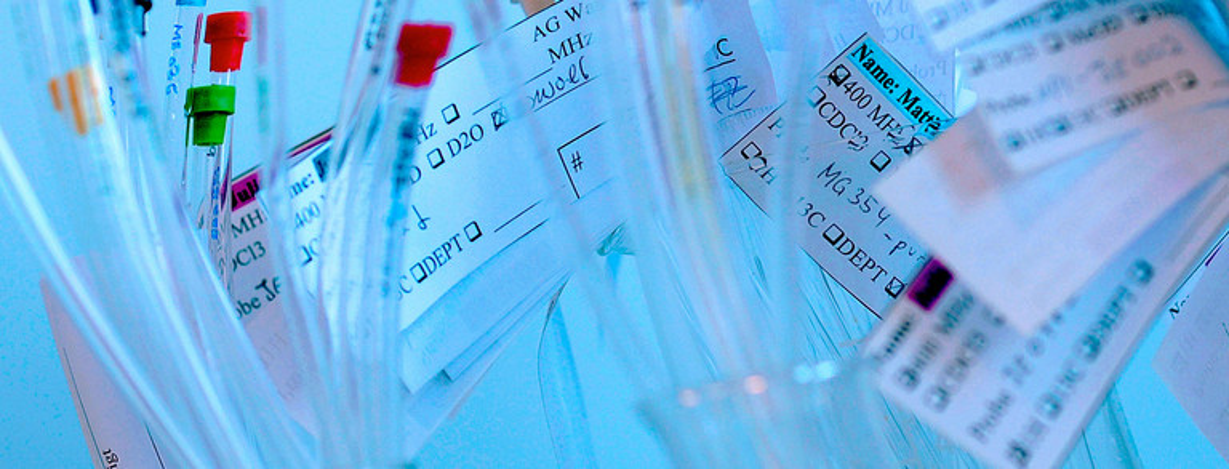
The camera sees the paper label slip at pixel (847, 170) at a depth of 262 mm.
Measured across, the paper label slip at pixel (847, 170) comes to 37 mm.
